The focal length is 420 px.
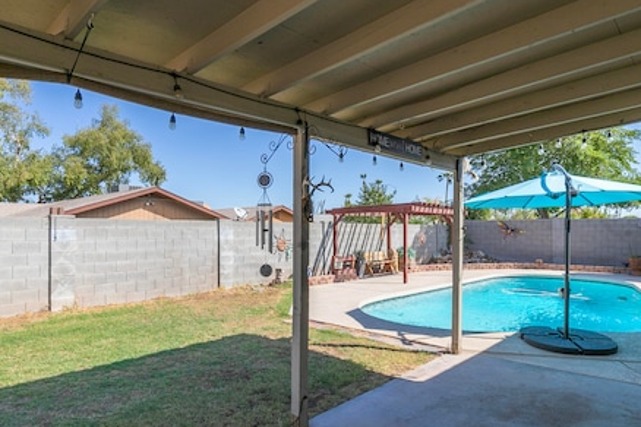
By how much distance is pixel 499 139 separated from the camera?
14.9ft

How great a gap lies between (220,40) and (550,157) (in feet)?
67.9

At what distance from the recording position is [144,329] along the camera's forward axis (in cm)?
631

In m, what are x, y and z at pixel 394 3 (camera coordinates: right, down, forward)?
(0.35, -1.01, 2.06)

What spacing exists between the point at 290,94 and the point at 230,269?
7800mm

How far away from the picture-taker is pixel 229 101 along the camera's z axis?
2.72 metres

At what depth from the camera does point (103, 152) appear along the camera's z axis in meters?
24.1

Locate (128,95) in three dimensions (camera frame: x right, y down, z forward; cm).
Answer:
(-109, -67, 236)

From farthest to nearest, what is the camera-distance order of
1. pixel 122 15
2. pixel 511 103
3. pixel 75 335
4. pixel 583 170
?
pixel 583 170
pixel 75 335
pixel 511 103
pixel 122 15

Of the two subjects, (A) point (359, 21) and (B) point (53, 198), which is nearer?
(A) point (359, 21)

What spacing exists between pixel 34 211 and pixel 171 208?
5.07m

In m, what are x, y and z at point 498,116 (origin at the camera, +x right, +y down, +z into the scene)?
(1.46, -0.80, 3.54)

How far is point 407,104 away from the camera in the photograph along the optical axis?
350cm

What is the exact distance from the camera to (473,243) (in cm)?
1750

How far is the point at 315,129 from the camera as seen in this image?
3.29 meters

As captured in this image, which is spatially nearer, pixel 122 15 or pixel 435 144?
pixel 122 15

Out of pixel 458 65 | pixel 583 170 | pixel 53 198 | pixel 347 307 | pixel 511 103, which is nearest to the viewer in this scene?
pixel 458 65

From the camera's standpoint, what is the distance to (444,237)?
17.8 metres

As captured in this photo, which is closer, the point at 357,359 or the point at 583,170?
the point at 357,359

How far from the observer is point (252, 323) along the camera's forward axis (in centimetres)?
686

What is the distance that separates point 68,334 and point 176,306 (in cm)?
238

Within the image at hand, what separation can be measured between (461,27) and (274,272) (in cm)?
959

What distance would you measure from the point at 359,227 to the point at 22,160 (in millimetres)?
16380
